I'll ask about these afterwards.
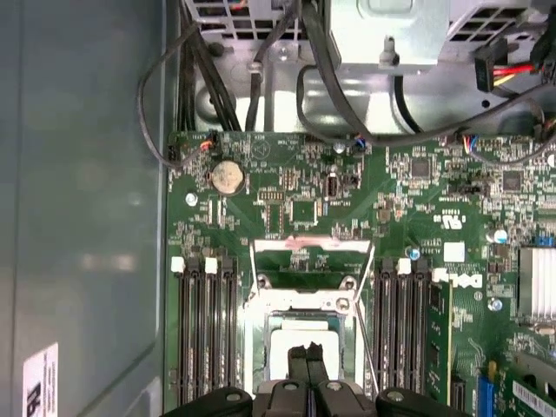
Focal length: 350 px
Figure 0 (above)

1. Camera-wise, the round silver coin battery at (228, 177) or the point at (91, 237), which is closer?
point at (91, 237)
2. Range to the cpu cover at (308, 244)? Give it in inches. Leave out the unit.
8.6
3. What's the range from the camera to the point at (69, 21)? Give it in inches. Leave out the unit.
5.0
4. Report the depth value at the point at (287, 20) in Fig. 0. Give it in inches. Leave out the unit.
7.8
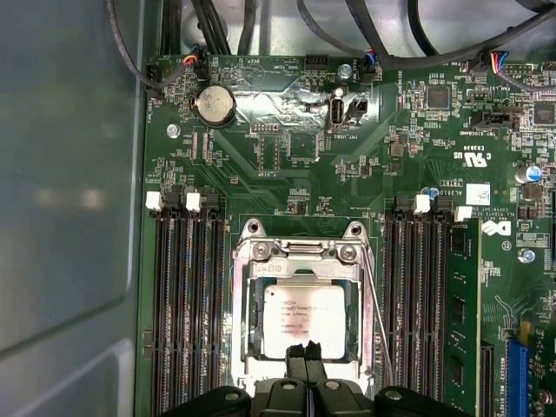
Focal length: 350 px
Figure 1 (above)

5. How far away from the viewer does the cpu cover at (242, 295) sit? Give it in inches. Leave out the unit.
7.3
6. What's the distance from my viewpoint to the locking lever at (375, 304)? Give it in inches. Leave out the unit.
7.2
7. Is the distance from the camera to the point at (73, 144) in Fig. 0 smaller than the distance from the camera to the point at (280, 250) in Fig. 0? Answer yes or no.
Yes
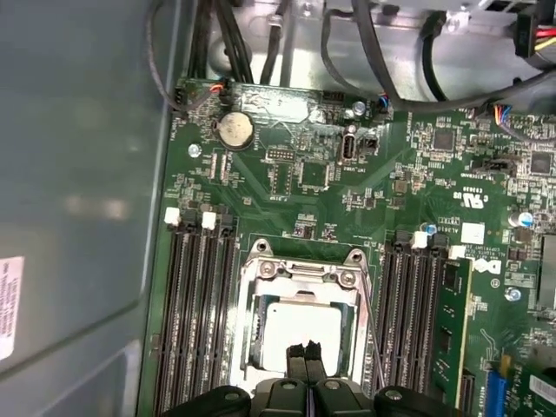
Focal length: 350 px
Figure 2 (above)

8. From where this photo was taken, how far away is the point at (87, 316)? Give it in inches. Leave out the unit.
5.6
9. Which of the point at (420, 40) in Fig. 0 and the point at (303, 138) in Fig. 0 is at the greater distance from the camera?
point at (303, 138) in Fig. 0
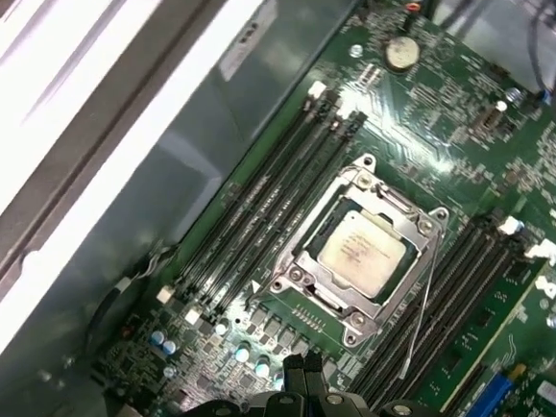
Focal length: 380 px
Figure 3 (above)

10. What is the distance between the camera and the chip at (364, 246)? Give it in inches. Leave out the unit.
8.8
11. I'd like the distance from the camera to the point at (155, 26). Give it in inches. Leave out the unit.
3.4
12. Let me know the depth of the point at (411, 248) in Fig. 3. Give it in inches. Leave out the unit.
9.0
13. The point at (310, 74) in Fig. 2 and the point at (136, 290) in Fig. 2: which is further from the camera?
point at (310, 74) in Fig. 2
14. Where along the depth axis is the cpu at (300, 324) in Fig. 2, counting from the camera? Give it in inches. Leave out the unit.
7.6
